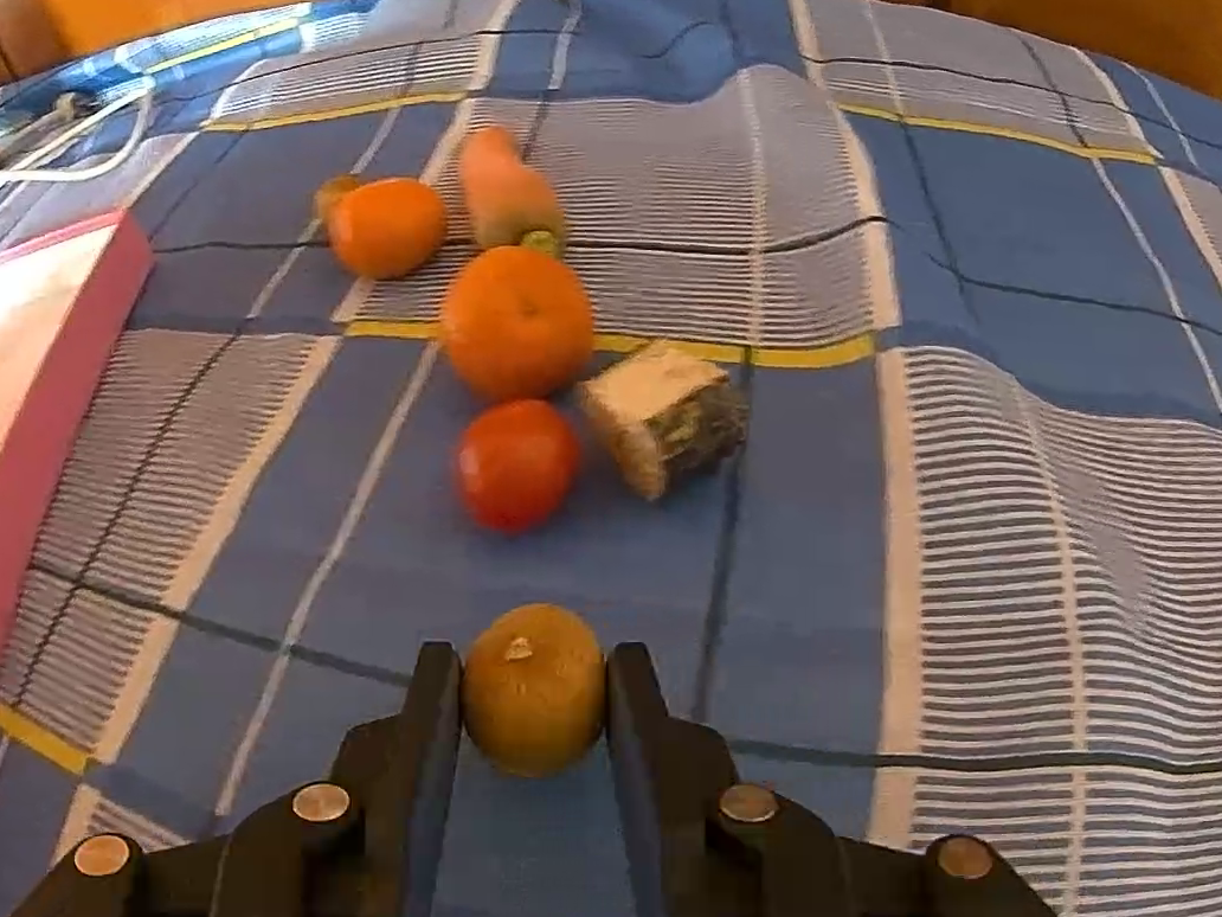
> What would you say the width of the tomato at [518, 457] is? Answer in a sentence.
It measures about 28 millimetres.
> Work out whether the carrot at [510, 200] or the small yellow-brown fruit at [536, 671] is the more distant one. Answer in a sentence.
The carrot is the farther one.
